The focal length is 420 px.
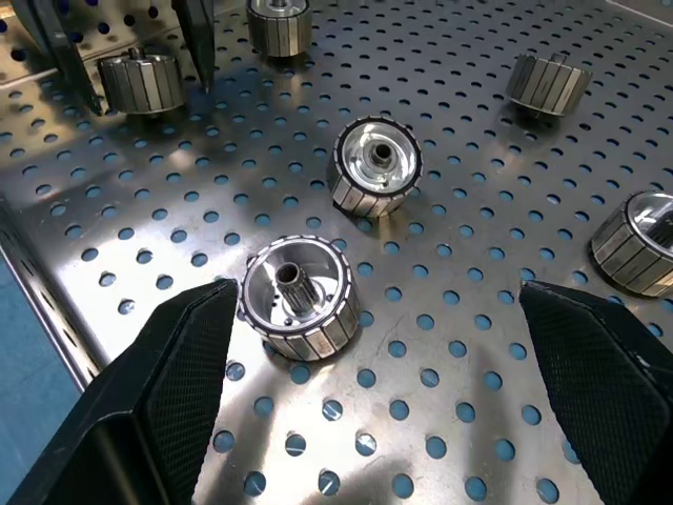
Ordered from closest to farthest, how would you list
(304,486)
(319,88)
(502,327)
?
(304,486) < (502,327) < (319,88)

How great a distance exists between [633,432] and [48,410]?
0.482 feet

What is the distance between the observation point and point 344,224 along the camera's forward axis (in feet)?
0.566

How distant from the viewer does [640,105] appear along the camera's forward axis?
233 millimetres

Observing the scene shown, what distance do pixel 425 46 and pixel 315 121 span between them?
102 mm

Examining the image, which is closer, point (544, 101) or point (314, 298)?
point (314, 298)

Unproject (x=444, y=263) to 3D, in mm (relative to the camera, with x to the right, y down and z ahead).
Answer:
(45, 4, 163)

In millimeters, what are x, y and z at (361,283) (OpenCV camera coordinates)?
(11, 11, 157)

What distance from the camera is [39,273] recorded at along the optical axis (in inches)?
5.95

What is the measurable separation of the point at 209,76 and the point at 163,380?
18.0 centimetres

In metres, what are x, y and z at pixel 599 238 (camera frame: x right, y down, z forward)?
(0.110, -0.007, 0.167)

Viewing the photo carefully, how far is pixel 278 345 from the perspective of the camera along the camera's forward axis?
0.128 metres

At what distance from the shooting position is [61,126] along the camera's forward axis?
0.196 meters

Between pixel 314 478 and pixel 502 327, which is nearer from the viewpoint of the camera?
pixel 314 478

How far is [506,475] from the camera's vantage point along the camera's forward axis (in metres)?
0.121

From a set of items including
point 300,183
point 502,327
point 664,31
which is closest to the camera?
point 502,327

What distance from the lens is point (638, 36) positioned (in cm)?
27.9

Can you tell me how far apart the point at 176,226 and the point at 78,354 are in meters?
0.058

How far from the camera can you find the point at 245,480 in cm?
11.7

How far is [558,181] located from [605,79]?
10.6cm

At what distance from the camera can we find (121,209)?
0.169 metres

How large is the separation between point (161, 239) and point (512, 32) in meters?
0.261
